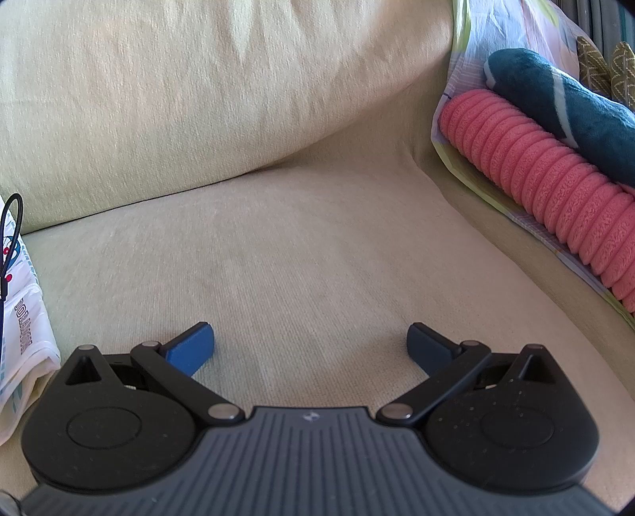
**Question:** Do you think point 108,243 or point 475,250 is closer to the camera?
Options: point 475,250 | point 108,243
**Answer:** point 108,243

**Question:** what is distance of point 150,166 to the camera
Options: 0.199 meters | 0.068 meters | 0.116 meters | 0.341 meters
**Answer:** 0.199 meters

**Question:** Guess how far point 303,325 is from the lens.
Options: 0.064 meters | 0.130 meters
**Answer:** 0.130 meters

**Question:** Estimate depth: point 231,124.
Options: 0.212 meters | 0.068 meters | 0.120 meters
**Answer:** 0.212 meters

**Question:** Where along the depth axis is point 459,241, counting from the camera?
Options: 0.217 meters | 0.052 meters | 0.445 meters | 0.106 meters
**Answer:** 0.217 meters

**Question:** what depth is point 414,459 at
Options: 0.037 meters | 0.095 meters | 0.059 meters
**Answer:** 0.037 meters

